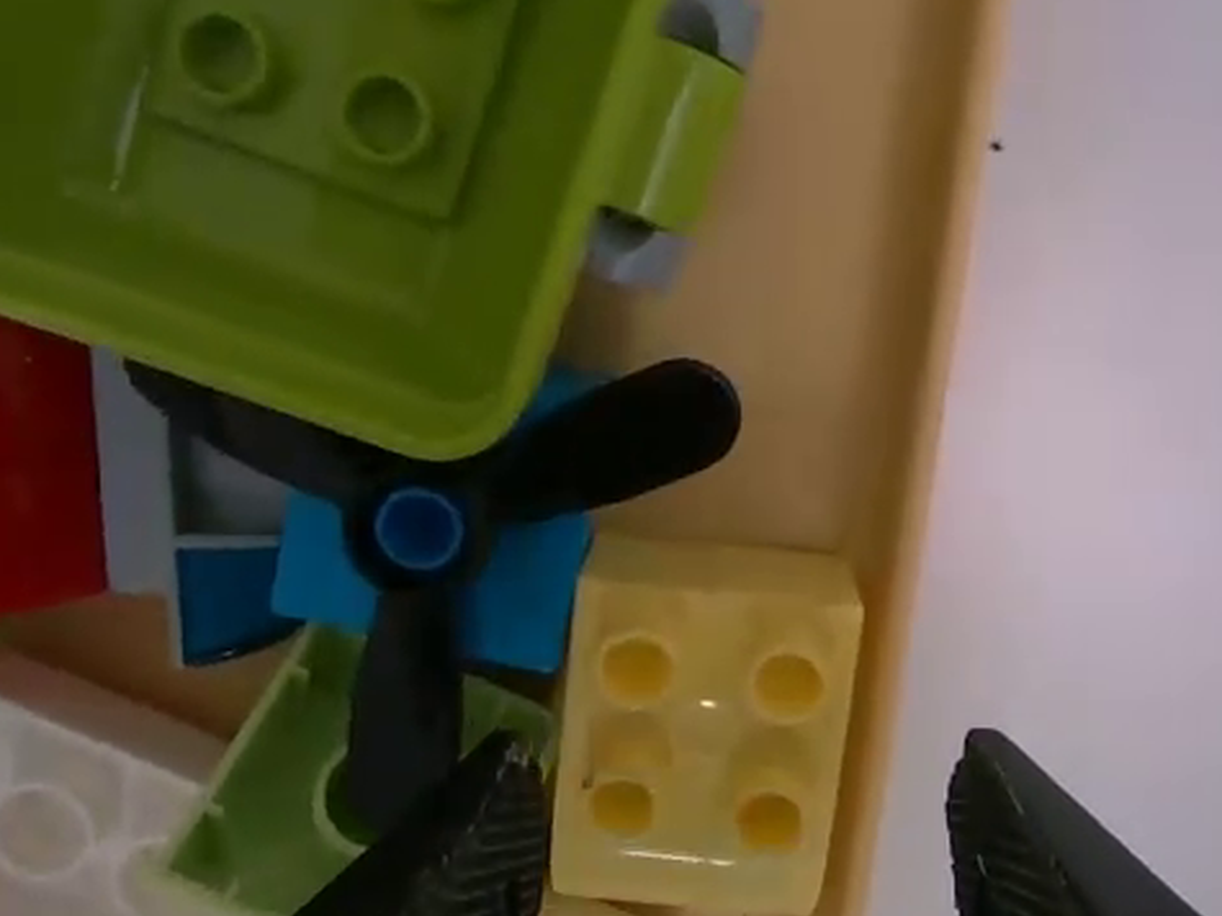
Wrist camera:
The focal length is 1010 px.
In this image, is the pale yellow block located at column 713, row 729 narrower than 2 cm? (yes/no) No
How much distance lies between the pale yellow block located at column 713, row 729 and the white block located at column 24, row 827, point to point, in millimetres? 84
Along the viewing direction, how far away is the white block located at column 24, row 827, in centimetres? 11.9
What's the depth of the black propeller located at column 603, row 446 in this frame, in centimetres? 9.9
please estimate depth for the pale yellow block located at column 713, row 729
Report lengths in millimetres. 114
